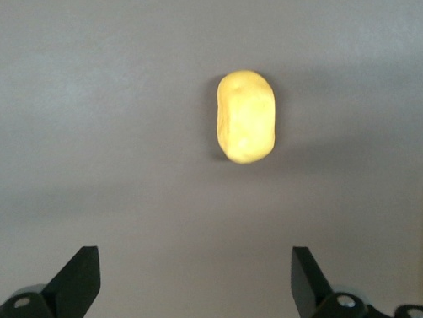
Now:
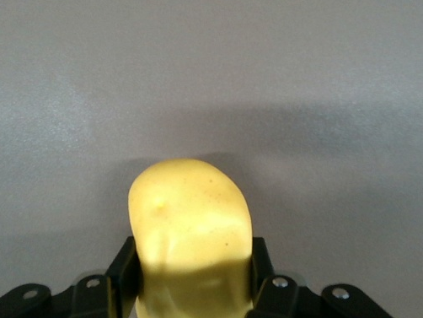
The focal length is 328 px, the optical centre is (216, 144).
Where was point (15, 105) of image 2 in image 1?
[159, 51]
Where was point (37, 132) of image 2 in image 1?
[171, 64]
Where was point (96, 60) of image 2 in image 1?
[199, 23]
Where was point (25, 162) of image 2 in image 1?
[166, 81]
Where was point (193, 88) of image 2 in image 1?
[251, 34]
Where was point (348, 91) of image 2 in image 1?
[337, 28]
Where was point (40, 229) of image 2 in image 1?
[176, 116]
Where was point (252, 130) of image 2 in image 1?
[284, 55]
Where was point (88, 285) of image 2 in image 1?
on the gripper
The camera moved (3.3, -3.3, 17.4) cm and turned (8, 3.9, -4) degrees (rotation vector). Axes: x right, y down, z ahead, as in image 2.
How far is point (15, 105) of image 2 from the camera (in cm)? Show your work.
Match in image 1: (159, 51)
Lens distortion: small
Without the rotation = (159, 51) rotated by (-8, -3.9, 4) degrees = (143, 94)
Parallax in x = 143 − 15 = 128 px
Pixels from centre = 143 − 216 = -73 px
Depth = (focal length × move right − pixels from centre × move ahead) / parallax = (328 × 3.3 − (-73) × 17.4) / 128 = (1082.4 − (-1270.2)) / 128 = 2352.6 / 128 = 18.4 cm
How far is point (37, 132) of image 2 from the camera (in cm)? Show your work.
Match in image 1: (171, 64)
Lens distortion: small
Without the rotation = (171, 64) rotated by (-8, -3.9, 4) degrees = (153, 107)
Parallax in x = 153 − 37 = 116 px
Pixels from centre = 153 − 216 = -63 px
Depth = (focal length × move right − pixels from centre × move ahead) / parallax = (328 × 3.3 − (-63) × 17.4) / 116 = (1082.4 − (-1096.2)) / 116 = 2178.6 / 116 = 18.8 cm
